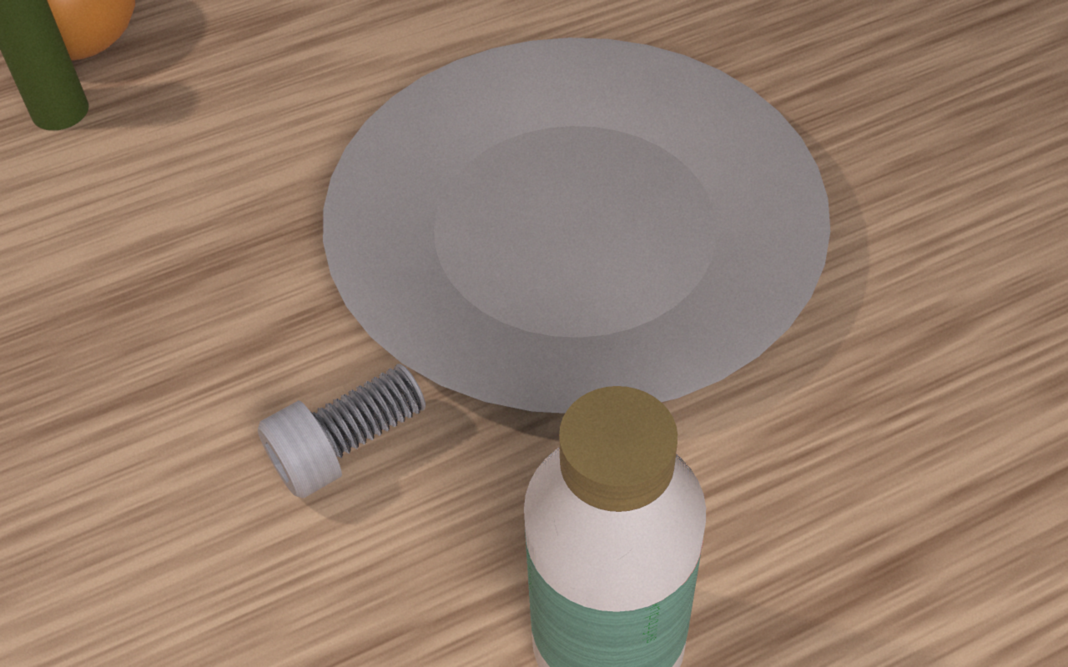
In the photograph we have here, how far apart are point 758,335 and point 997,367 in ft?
0.303

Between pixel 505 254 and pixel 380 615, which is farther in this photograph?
pixel 505 254

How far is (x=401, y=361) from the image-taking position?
476mm

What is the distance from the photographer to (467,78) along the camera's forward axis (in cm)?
57.1

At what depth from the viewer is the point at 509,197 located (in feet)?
1.778

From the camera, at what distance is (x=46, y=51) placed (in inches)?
21.56

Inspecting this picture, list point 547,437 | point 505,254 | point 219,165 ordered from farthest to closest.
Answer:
1. point 219,165
2. point 505,254
3. point 547,437

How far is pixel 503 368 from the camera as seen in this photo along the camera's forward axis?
18.82 inches

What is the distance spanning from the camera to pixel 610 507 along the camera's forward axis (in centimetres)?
32.9

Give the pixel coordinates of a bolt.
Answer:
[335,428]

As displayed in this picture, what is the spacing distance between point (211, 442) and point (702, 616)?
18.8 centimetres

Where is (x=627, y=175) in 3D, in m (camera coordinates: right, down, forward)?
(0.039, -0.067, 0.548)

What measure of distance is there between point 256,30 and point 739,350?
29.2cm

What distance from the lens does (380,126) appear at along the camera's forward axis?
1.814 ft

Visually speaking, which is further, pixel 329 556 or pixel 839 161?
pixel 839 161

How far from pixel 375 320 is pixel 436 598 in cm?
11.1

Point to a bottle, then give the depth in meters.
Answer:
[613, 537], 0.336 meters

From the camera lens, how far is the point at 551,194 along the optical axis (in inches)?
21.35

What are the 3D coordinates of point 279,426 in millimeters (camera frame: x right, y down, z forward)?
(-87, 32, 444)
